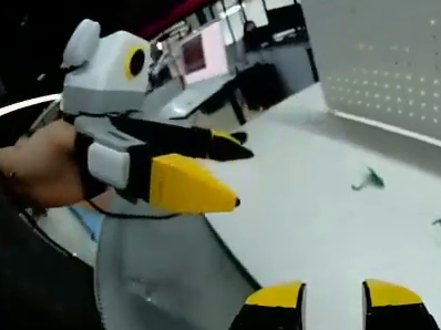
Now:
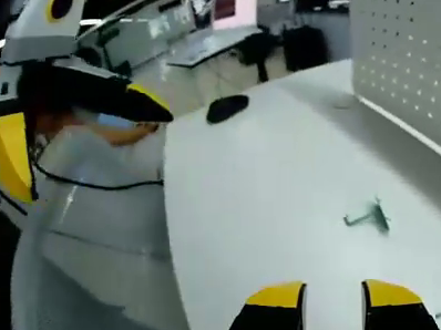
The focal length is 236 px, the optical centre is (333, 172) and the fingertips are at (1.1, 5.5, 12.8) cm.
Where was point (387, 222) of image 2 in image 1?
[381, 180]
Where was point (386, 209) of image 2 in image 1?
[379, 173]
